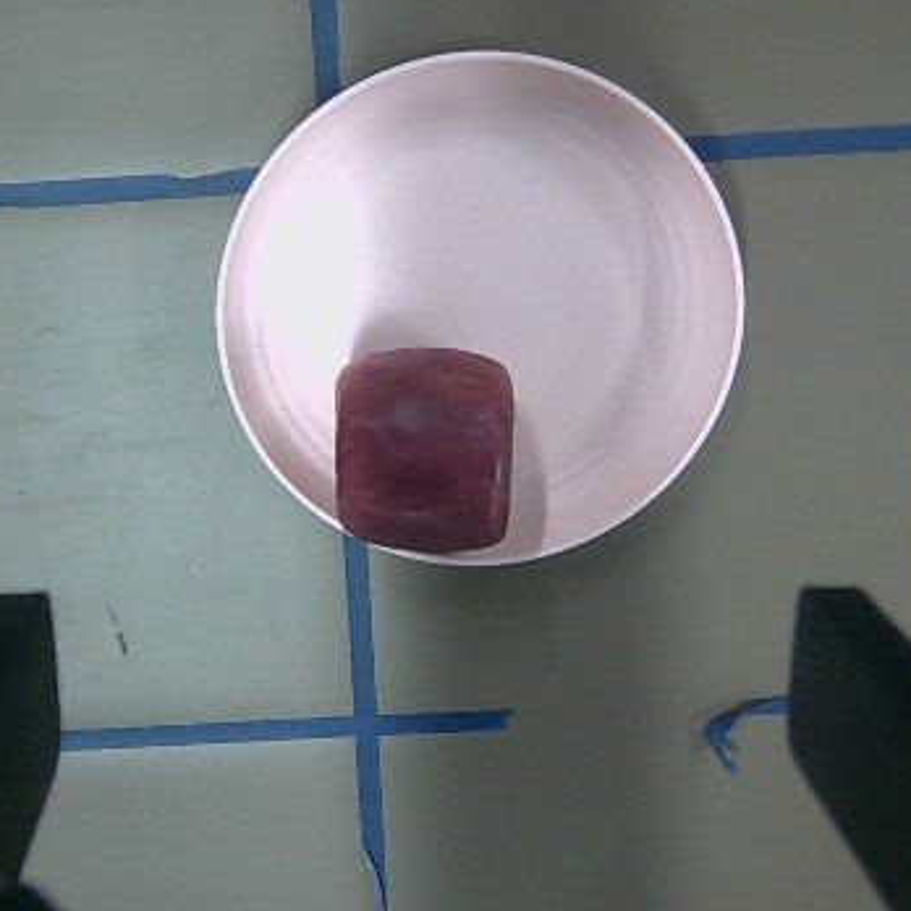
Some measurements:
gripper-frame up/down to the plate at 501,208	up: 1.7 cm
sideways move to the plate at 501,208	right: 4.6 cm
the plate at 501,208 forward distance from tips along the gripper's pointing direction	32.3 cm
